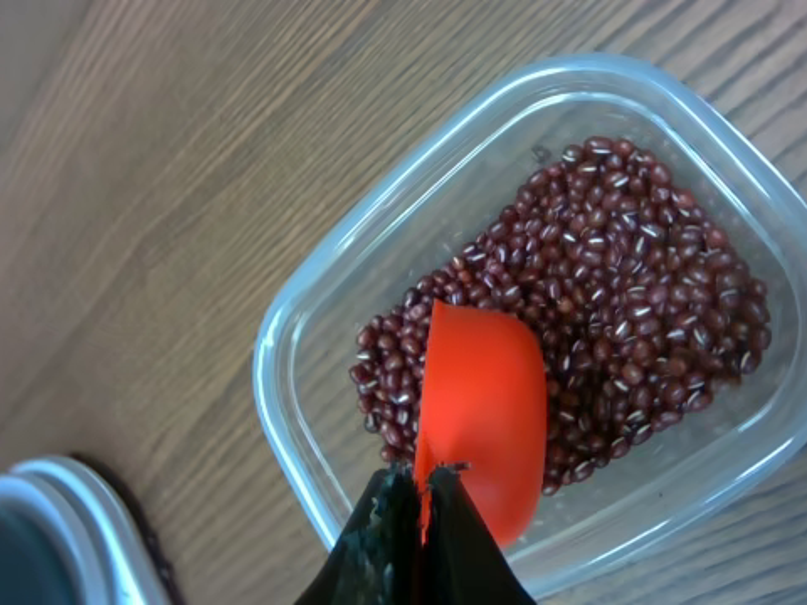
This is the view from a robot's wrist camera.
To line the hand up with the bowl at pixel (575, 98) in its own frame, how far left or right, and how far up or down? Go 3.7 cm right and 6.0 cm up.
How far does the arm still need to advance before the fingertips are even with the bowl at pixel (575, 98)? About 8.0 cm along the axis.
